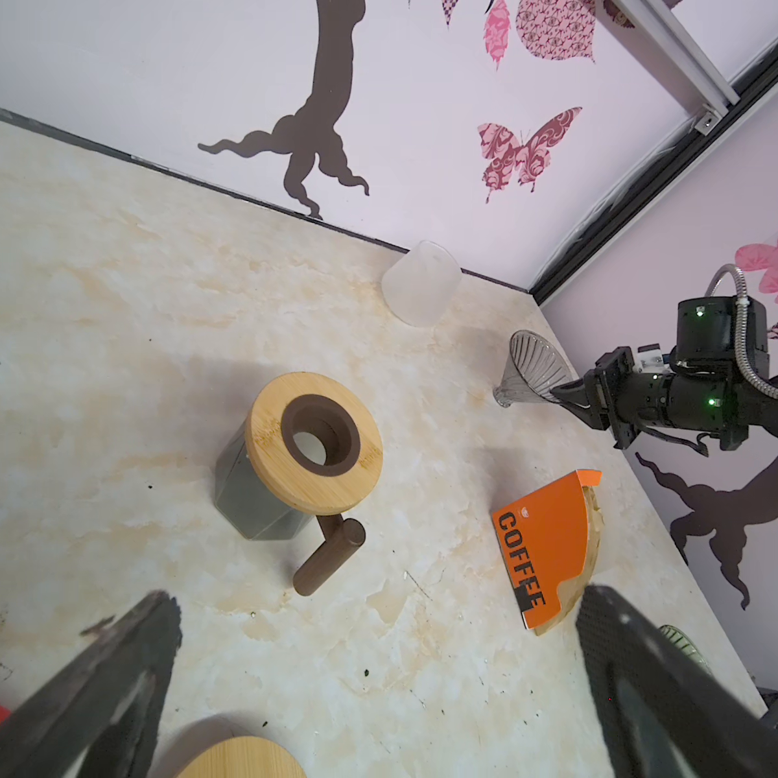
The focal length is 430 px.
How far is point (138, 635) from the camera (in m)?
0.080
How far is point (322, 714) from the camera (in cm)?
30.5
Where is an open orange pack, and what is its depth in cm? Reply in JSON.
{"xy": [548, 539], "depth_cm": 43.9}
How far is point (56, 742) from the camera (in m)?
0.061
